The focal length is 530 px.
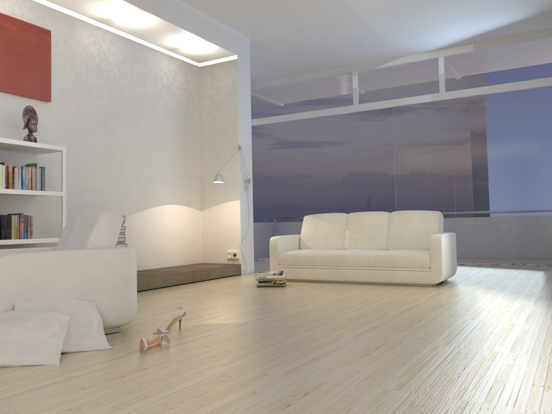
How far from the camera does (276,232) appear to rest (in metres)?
11.6

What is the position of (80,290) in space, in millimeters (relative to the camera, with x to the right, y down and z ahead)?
(-1234, 528, 3325)

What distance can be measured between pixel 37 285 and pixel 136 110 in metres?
4.14

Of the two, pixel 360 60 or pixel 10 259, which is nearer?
pixel 10 259

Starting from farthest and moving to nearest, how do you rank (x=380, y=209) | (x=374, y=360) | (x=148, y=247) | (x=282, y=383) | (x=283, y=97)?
(x=380, y=209), (x=283, y=97), (x=148, y=247), (x=374, y=360), (x=282, y=383)

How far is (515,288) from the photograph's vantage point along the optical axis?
550 centimetres

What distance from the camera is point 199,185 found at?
799cm

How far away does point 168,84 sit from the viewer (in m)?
7.46

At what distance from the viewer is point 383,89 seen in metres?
15.4

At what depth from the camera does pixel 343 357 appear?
2.80 m

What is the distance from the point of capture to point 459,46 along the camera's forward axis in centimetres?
862

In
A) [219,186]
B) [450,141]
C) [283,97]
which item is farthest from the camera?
[283,97]

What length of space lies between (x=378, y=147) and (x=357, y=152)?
2.07ft

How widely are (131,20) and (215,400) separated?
5419mm

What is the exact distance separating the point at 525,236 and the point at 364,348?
6170 mm

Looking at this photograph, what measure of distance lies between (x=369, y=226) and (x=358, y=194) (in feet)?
26.4

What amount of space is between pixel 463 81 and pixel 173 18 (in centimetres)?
1170

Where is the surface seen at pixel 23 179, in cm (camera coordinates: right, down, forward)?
(-241, -26, 502)

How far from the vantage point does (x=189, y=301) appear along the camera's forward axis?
5.04m

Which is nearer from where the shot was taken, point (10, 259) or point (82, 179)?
point (10, 259)

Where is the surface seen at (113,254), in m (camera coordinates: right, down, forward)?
(-1.08, 0.31, 3.48)

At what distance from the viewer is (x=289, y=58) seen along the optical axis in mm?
9063

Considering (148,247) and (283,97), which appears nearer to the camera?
(148,247)
